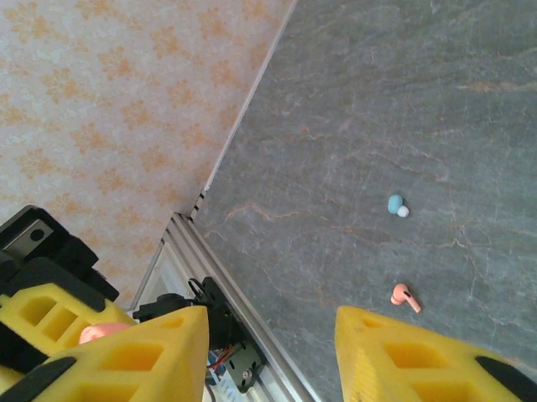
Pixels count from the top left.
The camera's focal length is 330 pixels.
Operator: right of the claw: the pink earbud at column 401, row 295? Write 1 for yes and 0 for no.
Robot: 1
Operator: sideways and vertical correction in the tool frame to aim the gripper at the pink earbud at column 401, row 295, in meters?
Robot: right 0.134 m; down 0.166 m
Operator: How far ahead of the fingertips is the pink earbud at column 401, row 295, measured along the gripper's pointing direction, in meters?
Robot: 0.191 m
